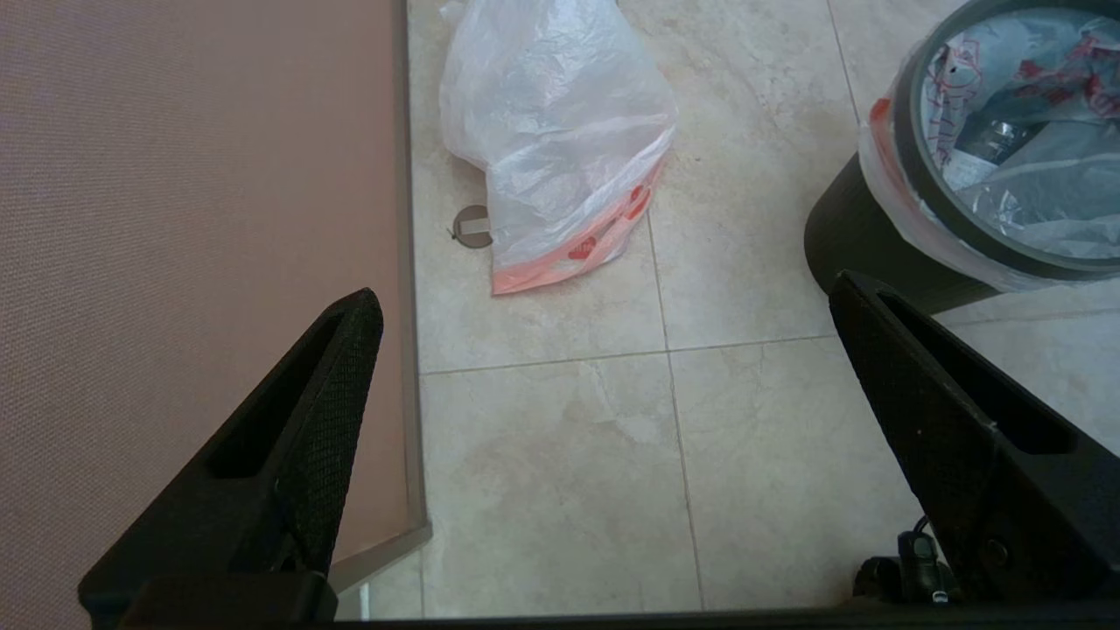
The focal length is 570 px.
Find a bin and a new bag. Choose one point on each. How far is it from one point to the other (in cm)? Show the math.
Bin: pixel (853, 245), depth ≈ 59.7 cm
New bag: pixel (551, 131), depth ≈ 62.8 cm
Gap across the image ≈ 34.4 cm
Depth gap = 62.8 - 59.7 = 3.1 cm
Total distance = √(gap across the image² + depth gap²) = √(34.4² + 3.1²) = 34.5 cm
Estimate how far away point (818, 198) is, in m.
0.746
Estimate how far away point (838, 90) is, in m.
0.794
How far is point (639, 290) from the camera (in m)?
0.705
